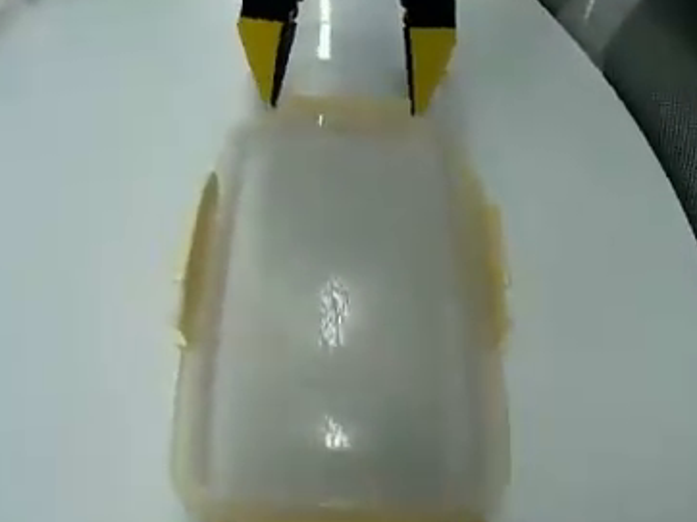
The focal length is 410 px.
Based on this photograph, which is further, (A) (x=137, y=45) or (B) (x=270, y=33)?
(A) (x=137, y=45)

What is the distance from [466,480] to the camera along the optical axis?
11.7 centimetres

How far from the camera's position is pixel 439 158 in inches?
7.27

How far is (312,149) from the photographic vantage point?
18.5 cm

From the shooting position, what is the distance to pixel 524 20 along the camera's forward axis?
0.925ft

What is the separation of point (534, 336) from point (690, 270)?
0.121 metres

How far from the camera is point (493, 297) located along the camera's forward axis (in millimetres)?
150

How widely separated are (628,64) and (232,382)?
385mm

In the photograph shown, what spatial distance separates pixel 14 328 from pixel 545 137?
286mm

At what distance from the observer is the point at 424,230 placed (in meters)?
0.164

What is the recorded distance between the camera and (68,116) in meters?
0.215

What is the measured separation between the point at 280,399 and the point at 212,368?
0.088ft

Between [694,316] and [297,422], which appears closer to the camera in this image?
[297,422]

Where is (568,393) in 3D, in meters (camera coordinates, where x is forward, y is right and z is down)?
(0.133, 0.084, 0.047)

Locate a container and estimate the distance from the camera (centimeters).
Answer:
(341,332), 14.1 centimeters

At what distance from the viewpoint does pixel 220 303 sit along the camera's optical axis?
0.478 feet

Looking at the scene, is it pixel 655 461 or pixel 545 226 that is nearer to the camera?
pixel 655 461

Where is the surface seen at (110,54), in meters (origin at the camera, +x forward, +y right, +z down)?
(0.251, -0.179, -0.173)
